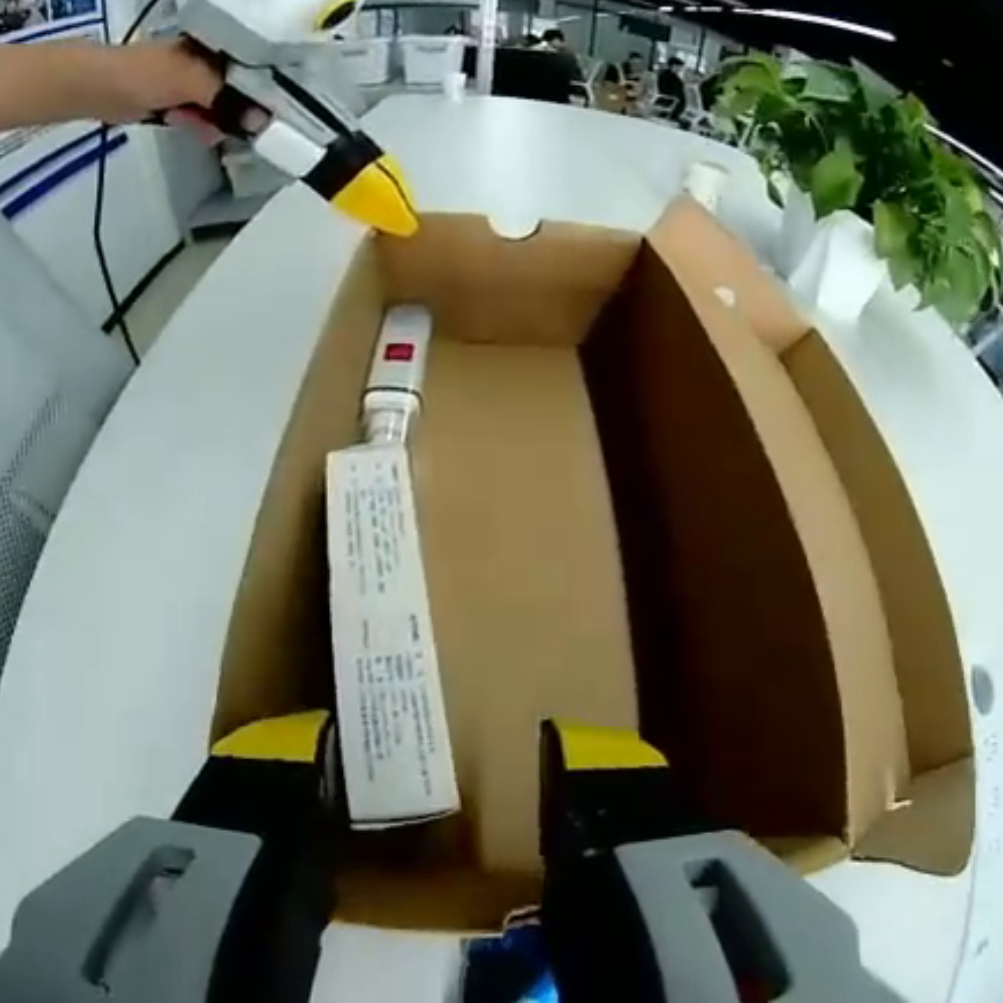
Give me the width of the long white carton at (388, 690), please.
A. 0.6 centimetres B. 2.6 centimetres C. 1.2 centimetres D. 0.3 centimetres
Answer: B
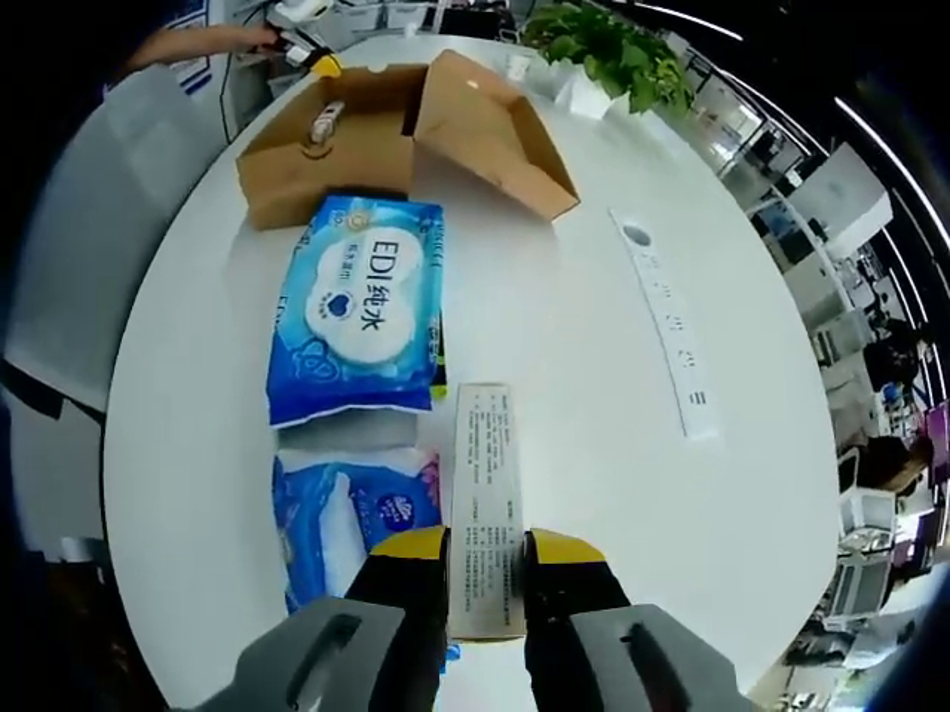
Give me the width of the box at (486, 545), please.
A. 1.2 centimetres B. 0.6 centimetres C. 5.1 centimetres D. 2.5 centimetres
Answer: D
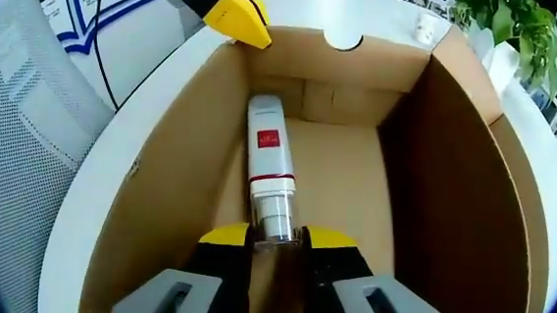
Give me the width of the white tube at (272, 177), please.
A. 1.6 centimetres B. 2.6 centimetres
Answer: B
